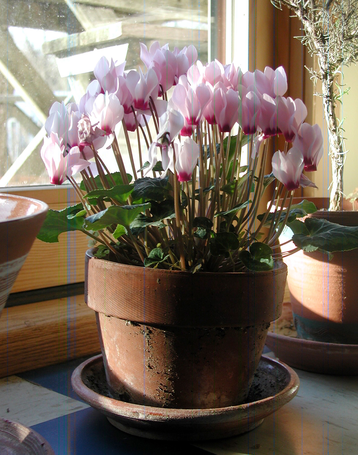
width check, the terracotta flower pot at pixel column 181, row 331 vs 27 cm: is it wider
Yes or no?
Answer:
No
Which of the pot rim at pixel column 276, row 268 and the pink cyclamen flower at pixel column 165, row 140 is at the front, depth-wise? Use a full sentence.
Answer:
Comparing the pot rim at pixel column 276, row 268 and the pink cyclamen flower at pixel column 165, row 140, the smaller distance from the camera belongs to the pink cyclamen flower.
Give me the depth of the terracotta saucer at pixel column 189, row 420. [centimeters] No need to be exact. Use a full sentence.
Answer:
Along the camera's viewing axis, the terracotta saucer at pixel column 189, row 420 is 59 cm out.
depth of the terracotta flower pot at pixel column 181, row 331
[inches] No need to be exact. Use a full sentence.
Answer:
The terracotta flower pot at pixel column 181, row 331 lies at roughly 23 in from the camera.
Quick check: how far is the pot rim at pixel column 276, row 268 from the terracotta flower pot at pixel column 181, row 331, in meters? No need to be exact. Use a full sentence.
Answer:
Between the pot rim at pixel column 276, row 268 and the terracotta flower pot at pixel column 181, row 331, the distance is 0.10 m.
